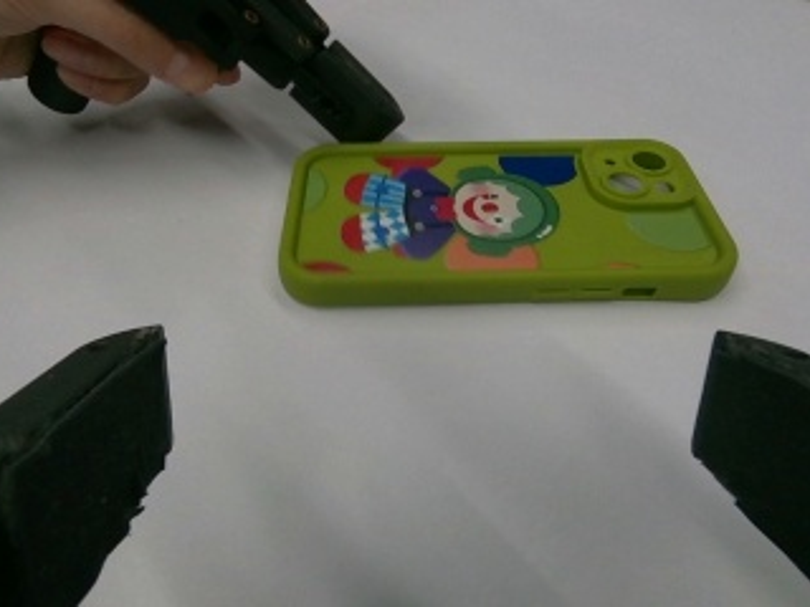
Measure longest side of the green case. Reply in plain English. Probably 151 mm.
